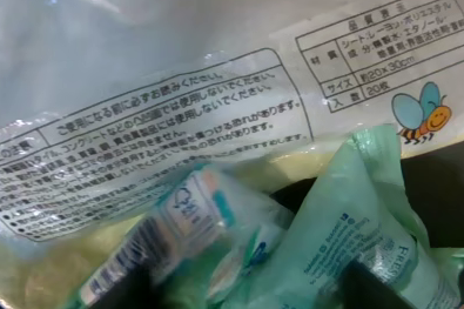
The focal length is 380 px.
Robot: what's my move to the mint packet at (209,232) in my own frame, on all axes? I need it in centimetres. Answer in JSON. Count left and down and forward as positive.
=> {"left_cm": 0.8, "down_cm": -2.0, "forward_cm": -0.5}
